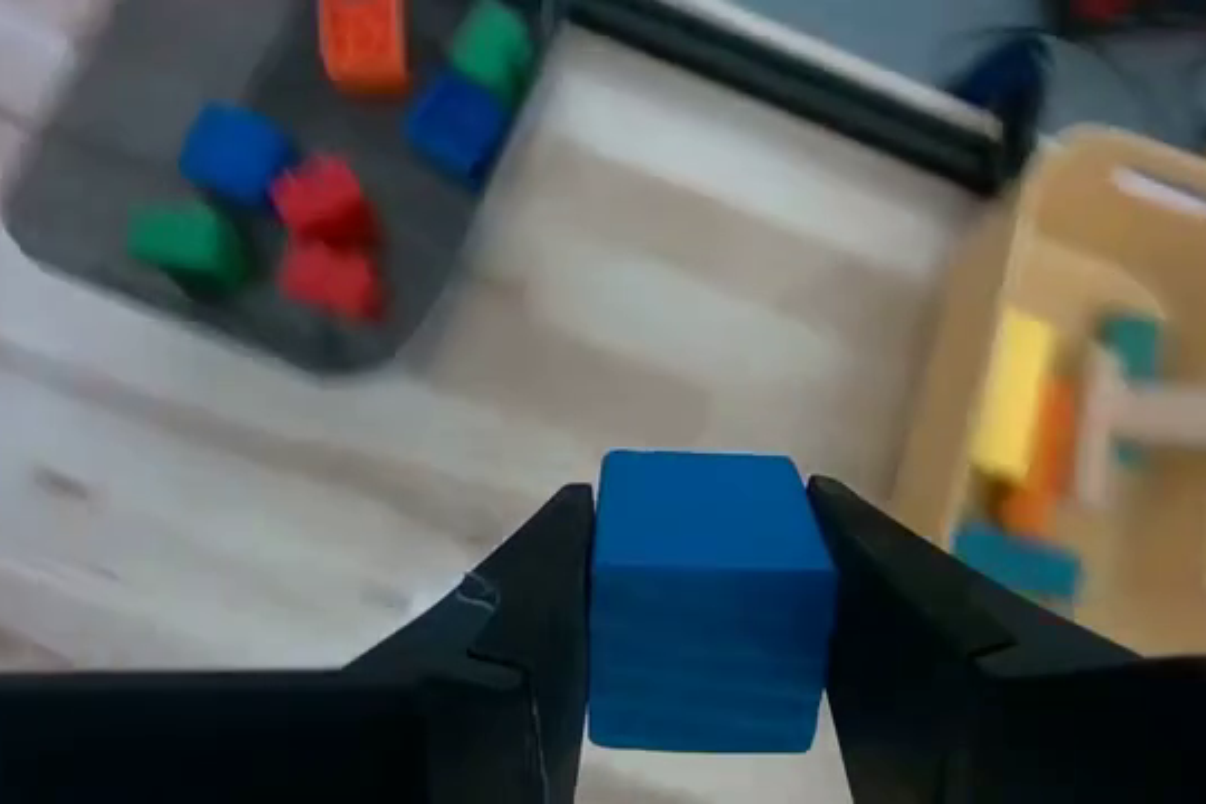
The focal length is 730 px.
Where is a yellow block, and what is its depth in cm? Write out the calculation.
Pixel: (1019, 367)
Edge pixels: (996, 479), (1031, 317)
Apparent size = √((1031 - 996)² + (479 - 317)²) = 166 px
Real size ≈ 7.5 cm
Distance from the camera = focal length × real size / apparent size = 730 × 7.5 / 166 = 33.0 cm
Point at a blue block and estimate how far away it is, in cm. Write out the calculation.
Pixel: (235, 155)
Edge pixels: (216, 196), (257, 114)
Apparent size = √((257 - 216)² + (196 - 114)²) = 92 px
Real size ≈ 3.8 cm
Distance from the camera = focal length × real size / apparent size = 730 × 3.8 / 92 = 30.2 cm
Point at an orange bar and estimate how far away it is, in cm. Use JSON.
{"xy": [1030, 501], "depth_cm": 31.8}
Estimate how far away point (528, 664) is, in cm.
6.1
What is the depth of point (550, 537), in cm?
8.5
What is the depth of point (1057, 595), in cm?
31.8
